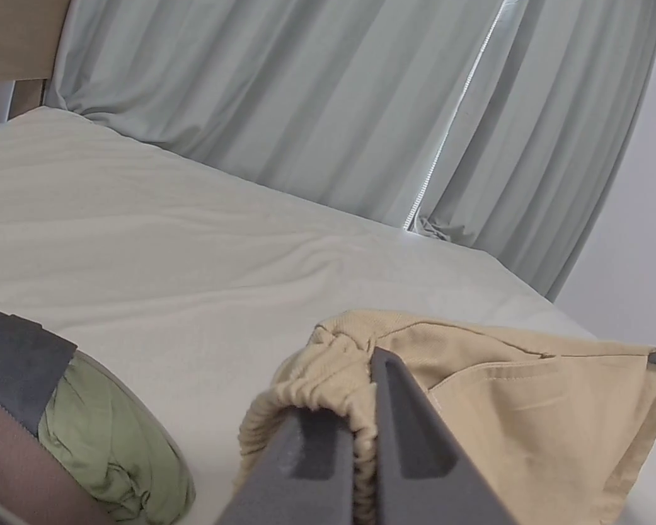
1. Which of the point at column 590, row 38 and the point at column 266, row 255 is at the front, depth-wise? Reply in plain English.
Of the point at column 590, row 38 and the point at column 266, row 255, the lower depth value goes to the point at column 266, row 255.
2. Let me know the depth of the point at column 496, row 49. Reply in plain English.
The camera sees the point at column 496, row 49 at a depth of 104.3 cm.
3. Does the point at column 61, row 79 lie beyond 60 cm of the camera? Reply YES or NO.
YES
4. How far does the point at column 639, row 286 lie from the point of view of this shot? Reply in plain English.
The point at column 639, row 286 lies at roughly 147.8 cm from the camera.
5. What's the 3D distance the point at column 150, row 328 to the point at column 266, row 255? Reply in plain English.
The distance separating the point at column 150, row 328 and the point at column 266, row 255 is roughly 32.0 cm.
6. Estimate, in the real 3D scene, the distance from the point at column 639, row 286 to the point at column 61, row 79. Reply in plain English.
A string stretched from the point at column 639, row 286 to the point at column 61, row 79 would measure 286.6 cm.
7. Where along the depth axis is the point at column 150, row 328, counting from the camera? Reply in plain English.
From the lens, the point at column 150, row 328 is about 37.5 cm away.
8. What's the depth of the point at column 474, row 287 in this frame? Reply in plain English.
Measured from the camera, the point at column 474, row 287 is 101.4 cm away.
